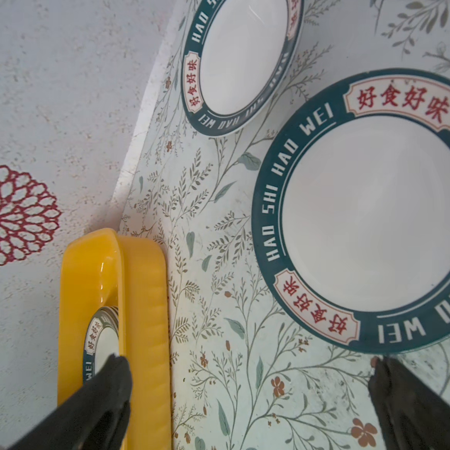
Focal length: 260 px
> On the image's horizontal axis, does the shallow rectangular yellow-orange plastic bin at (121, 287) fall left or right of the plate at (389, 206)?
Left.
> Tell me whether the shallow rectangular yellow-orange plastic bin at (121, 287) has to head closer to the camera or farther from the camera to reach the plate at (389, 206).
Closer.
